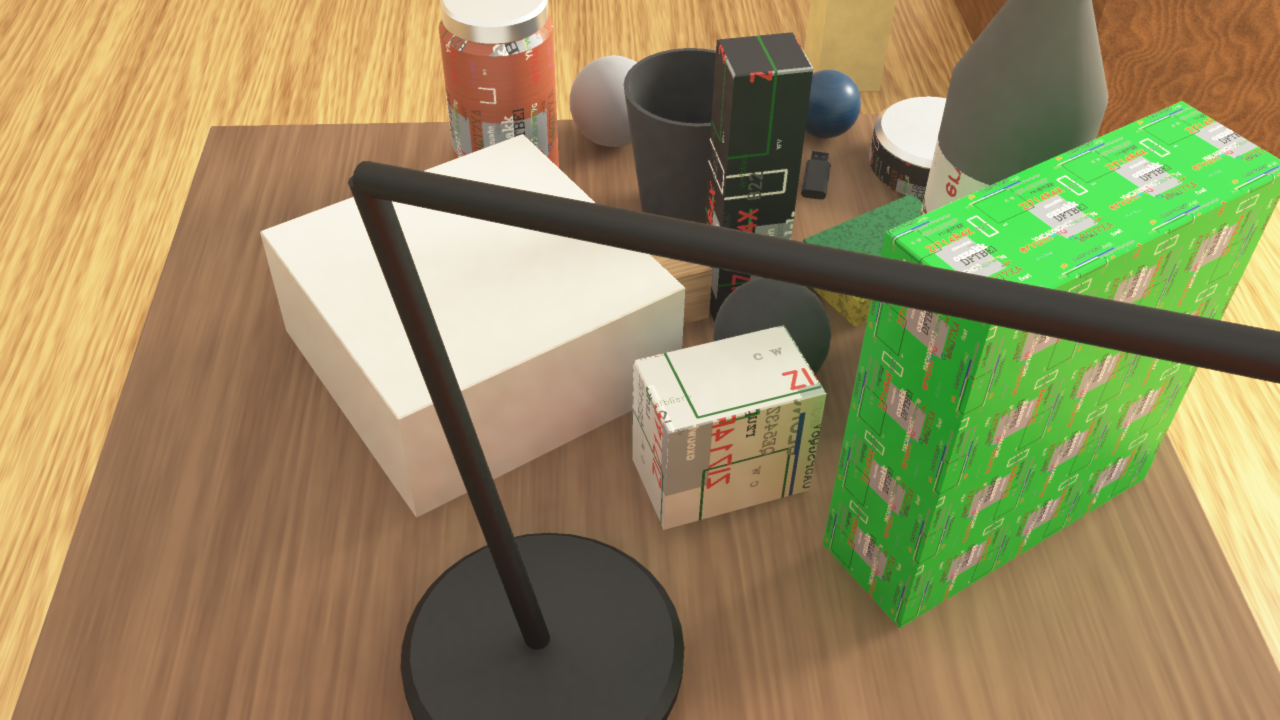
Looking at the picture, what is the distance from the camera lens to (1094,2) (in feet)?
5.916

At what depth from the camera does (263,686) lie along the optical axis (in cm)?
57.4

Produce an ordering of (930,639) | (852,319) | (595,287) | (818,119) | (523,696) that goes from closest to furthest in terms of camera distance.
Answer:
(523,696)
(930,639)
(595,287)
(852,319)
(818,119)

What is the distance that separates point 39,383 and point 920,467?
4.935 ft

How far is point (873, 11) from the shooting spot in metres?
2.116

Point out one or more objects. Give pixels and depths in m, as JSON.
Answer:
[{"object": "box", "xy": [725, 425], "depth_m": 0.597}]

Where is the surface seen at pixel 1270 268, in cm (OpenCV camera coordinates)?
(98.0, -14.2, 190.3)

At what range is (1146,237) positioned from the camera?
48.6 cm

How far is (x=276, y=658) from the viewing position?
0.585 metres

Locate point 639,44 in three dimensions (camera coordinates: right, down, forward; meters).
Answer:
(-0.001, -0.603, 2.341)

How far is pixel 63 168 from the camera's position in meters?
2.040

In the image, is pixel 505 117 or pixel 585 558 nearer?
pixel 585 558

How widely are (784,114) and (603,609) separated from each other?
27.5 cm

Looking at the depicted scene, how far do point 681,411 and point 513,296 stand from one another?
0.119m

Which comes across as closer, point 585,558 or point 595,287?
point 585,558

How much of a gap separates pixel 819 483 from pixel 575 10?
1.932 m

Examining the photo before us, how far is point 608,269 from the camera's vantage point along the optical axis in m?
0.667

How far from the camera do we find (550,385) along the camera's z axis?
2.105 ft
